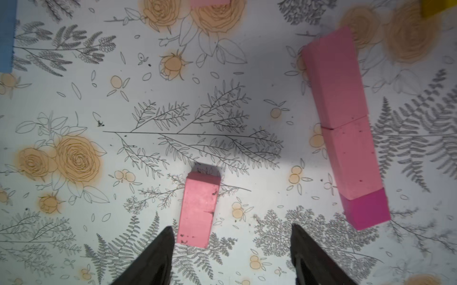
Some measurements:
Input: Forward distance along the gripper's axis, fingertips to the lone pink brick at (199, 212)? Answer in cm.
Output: 3.6
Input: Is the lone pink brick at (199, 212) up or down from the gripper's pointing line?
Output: down
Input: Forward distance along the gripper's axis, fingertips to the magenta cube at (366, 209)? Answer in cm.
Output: 3.6
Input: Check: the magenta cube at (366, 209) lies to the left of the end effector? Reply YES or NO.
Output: NO
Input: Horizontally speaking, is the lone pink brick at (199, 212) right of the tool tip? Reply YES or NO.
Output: NO
